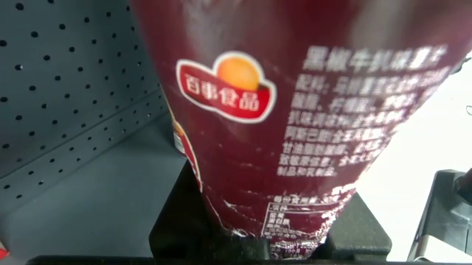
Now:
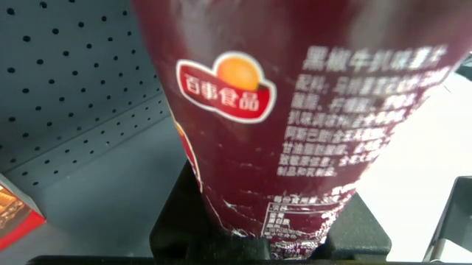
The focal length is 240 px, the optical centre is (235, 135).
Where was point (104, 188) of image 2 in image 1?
[93, 196]
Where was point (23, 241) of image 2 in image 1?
out of view
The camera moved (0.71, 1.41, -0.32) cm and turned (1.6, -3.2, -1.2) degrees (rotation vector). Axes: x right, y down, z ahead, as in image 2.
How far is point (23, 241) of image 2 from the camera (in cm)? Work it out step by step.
In image 1: out of view, so can't triangulate
Depth by eye ≈ 26.0 cm
